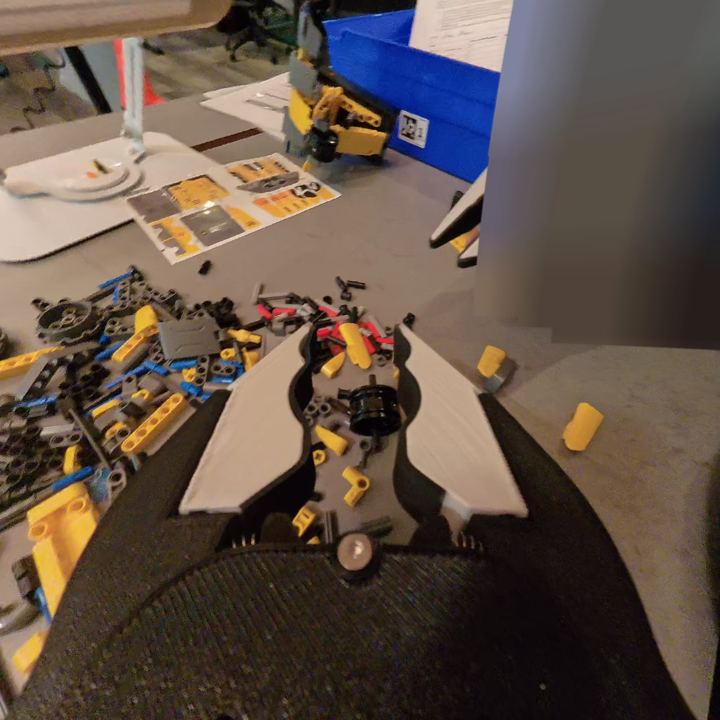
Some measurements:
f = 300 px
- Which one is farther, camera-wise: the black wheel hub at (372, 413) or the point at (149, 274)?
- The point at (149, 274).
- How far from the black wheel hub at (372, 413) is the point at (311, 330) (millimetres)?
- Around 61 mm.
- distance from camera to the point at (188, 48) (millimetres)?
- Around 3022 mm.
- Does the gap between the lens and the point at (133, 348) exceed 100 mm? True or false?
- True.
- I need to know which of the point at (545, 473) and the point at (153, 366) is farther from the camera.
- The point at (153, 366).
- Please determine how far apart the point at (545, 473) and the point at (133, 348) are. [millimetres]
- Around 237 mm.
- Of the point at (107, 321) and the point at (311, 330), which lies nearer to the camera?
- The point at (311, 330).
